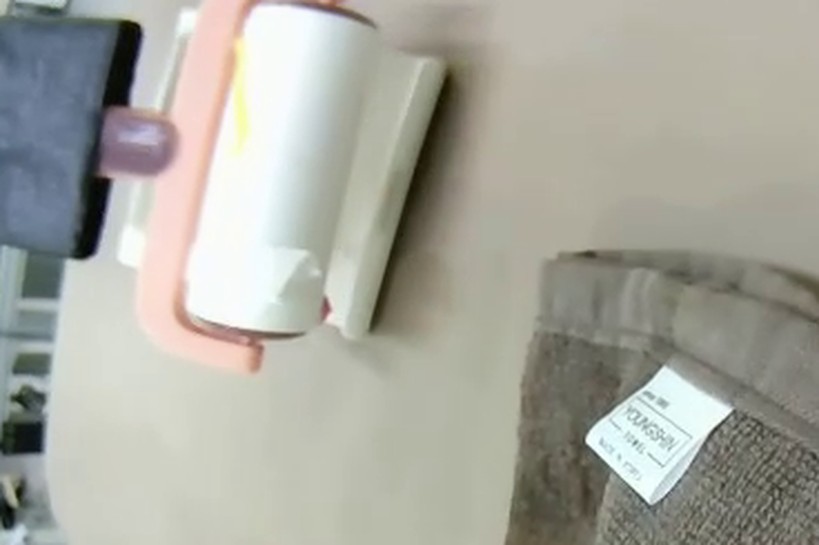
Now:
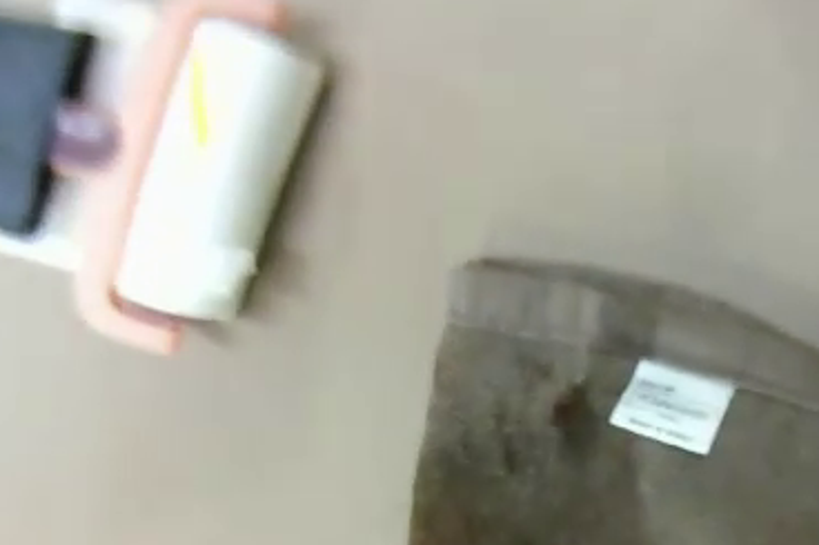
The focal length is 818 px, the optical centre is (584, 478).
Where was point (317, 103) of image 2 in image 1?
[438, 98]
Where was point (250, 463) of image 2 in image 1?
[373, 495]
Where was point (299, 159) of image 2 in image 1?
[418, 157]
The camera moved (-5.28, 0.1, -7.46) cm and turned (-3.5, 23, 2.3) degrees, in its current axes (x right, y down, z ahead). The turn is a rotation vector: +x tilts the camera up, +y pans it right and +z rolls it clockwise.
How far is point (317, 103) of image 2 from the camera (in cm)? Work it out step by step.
Same point in image 1: (438, 98)
Lens distortion: too large to triangulate
Depth: about 29.3 cm
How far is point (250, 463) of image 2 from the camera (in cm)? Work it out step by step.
Same point in image 1: (373, 495)
Lens distortion: too large to triangulate
Depth: about 32.3 cm
